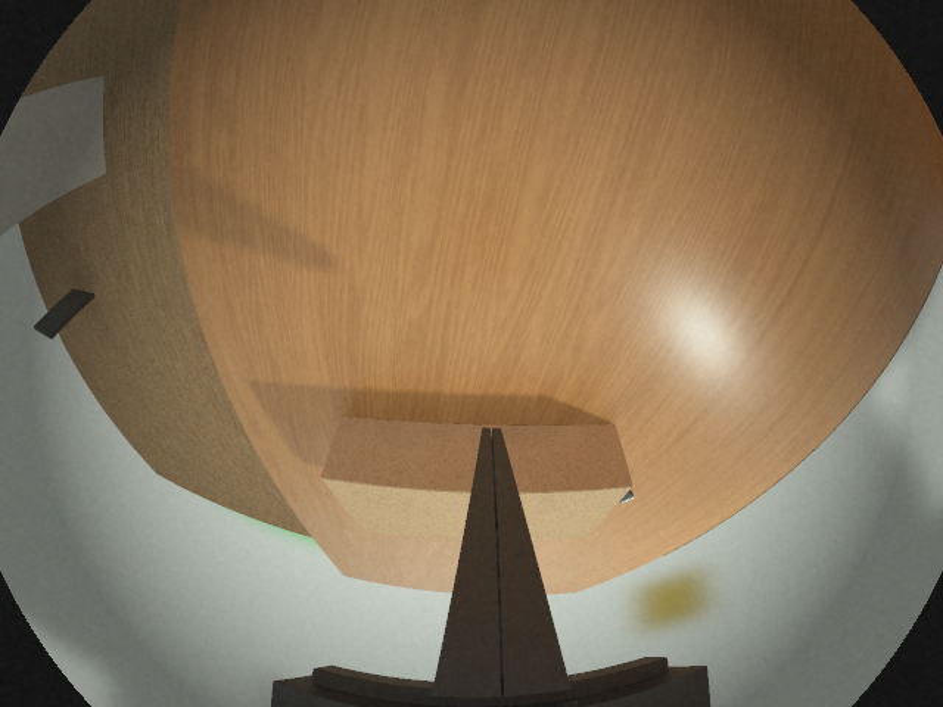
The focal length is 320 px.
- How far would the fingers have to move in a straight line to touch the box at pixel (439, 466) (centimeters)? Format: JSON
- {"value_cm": 8.7}
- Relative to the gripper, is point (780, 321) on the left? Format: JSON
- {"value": false}
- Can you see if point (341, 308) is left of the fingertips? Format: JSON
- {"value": true}
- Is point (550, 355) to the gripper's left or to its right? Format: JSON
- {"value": "right"}
